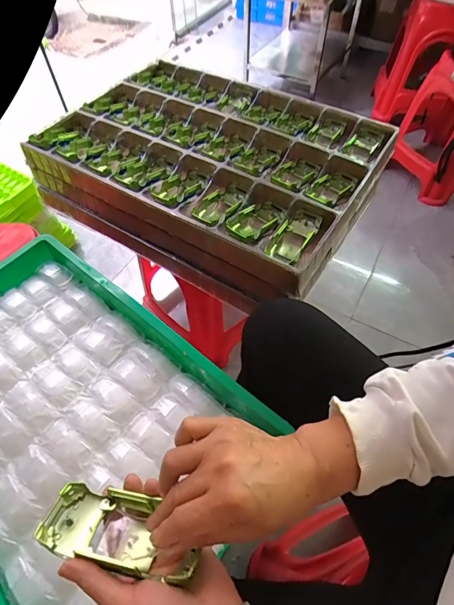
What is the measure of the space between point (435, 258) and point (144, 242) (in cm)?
112.8

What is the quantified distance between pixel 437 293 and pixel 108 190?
1140 millimetres

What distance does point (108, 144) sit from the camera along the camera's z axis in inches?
30.82

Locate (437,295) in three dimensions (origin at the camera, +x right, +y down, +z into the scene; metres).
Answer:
(0.738, -0.025, 1.255)

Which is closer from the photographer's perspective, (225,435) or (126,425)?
(225,435)

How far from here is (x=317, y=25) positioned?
2216 mm

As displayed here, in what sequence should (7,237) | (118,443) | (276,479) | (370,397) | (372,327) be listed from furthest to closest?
(372,327) > (7,237) > (118,443) > (370,397) > (276,479)

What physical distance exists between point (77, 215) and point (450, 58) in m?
1.45

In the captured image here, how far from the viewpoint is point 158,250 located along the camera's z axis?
2.319 feet

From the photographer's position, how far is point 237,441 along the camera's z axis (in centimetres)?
27.4

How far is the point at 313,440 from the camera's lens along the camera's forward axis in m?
0.29

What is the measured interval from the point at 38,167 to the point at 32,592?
0.74 meters

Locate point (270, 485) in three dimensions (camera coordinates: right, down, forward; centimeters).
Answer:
(3.1, 13.0, 25.5)

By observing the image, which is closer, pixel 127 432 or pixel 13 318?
pixel 127 432

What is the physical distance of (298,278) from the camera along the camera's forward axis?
54.5 centimetres

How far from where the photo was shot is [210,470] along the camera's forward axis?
255mm

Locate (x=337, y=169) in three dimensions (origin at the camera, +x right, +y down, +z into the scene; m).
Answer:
(0.220, -0.265, 0.715)

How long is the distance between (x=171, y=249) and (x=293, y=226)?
0.23 m

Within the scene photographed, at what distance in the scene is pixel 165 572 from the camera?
28.3cm

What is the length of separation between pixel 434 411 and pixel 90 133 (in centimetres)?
86.4

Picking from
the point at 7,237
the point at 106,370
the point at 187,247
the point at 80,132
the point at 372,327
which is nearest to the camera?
the point at 106,370

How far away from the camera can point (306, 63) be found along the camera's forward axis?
228.8cm

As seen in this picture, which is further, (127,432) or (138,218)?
(138,218)
